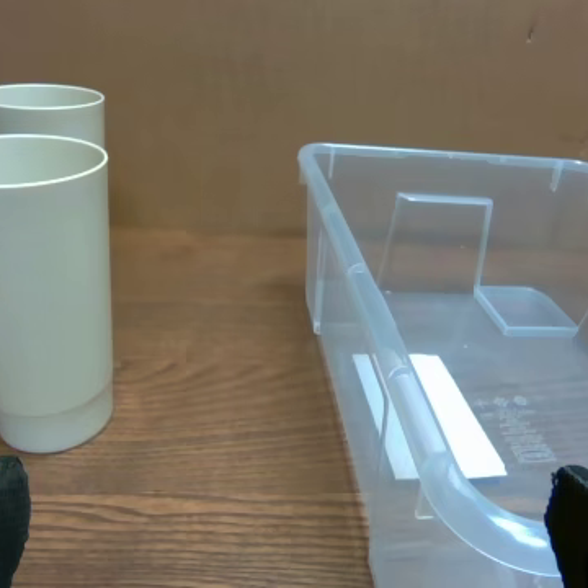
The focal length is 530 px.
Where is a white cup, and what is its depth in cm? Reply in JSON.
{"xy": [8, 188], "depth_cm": 22.3}
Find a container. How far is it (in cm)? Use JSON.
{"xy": [507, 268], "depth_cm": 51.4}
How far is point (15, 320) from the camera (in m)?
0.26
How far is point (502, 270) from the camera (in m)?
0.51
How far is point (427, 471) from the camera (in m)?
0.16
